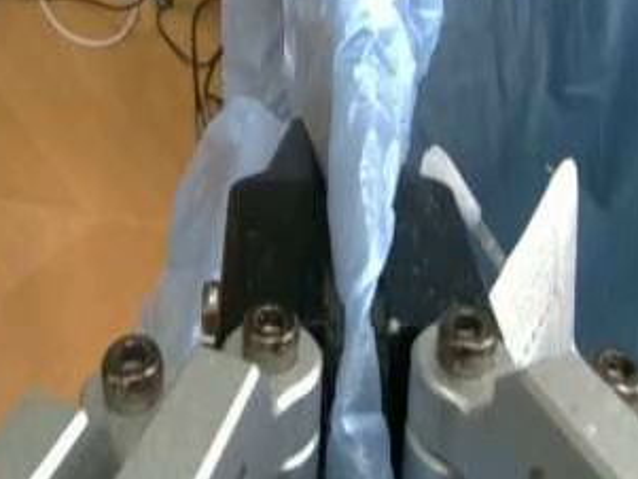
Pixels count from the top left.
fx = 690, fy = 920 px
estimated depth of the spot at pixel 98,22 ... 112.4cm
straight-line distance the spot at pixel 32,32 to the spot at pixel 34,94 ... 10.1cm
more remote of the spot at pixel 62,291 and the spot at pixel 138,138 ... the spot at pixel 138,138
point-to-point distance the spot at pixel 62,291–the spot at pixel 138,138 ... 23.5cm
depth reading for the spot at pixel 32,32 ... 106.5cm
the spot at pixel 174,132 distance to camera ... 108.2cm
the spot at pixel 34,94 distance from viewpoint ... 101.6cm
